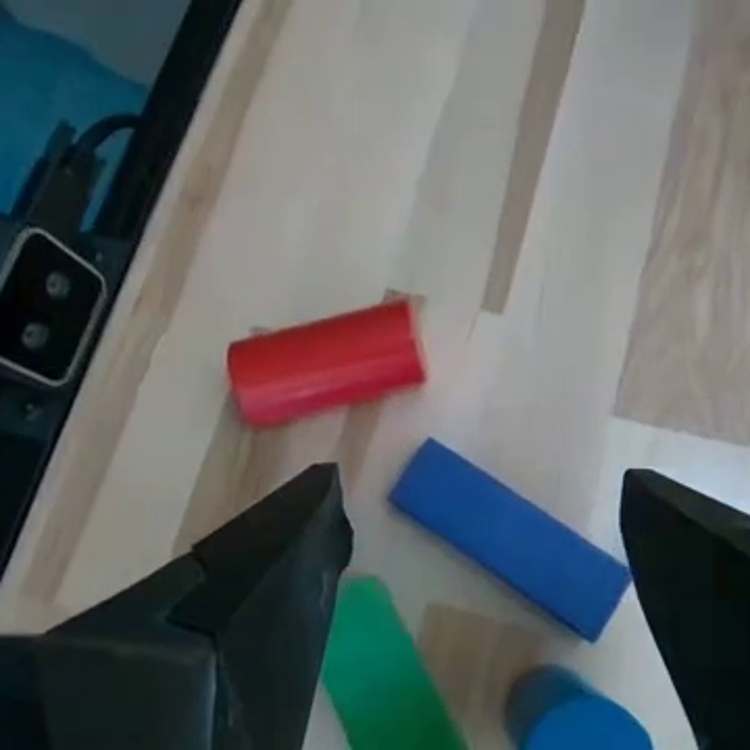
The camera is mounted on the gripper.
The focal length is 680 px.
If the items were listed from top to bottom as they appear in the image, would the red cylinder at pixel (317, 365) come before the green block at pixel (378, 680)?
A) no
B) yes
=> B
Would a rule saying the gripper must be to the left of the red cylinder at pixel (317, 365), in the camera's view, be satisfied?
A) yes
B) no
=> B
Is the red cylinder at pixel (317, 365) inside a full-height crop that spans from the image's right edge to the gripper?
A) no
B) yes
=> A
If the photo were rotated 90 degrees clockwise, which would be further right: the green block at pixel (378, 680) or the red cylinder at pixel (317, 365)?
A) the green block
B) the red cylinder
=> B
